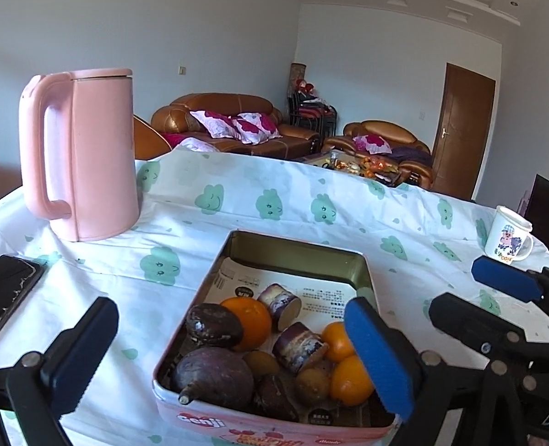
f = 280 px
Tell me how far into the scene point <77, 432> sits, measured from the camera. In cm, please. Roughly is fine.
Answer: 11
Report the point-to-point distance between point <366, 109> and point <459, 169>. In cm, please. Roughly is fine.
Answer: 182
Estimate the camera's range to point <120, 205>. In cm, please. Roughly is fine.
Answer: 32
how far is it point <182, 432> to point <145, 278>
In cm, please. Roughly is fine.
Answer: 16
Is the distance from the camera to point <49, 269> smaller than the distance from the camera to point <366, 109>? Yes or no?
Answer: yes
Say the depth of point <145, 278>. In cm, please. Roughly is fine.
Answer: 26
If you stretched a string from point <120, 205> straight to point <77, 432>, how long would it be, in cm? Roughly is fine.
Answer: 28
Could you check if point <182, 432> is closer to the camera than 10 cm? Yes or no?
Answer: no
